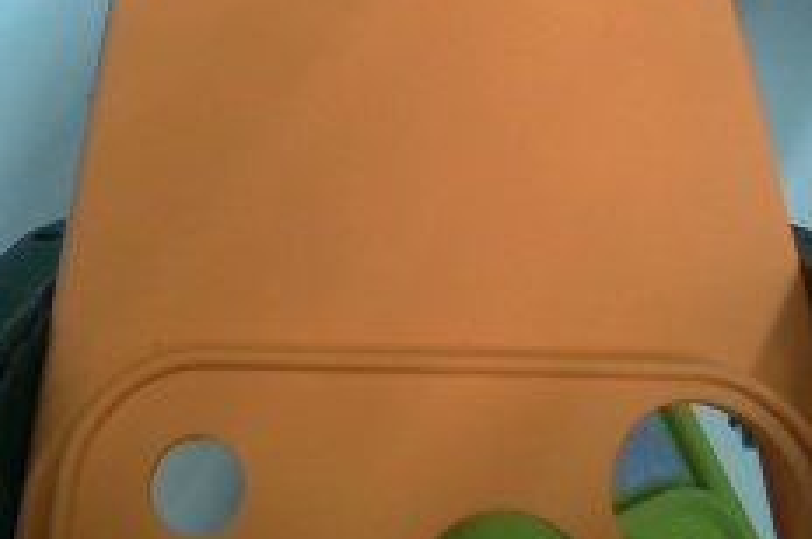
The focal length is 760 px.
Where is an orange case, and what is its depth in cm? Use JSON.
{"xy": [428, 243], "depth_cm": 7.0}
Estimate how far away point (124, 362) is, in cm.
6.6
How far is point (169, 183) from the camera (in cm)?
7.2
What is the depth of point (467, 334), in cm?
6.7
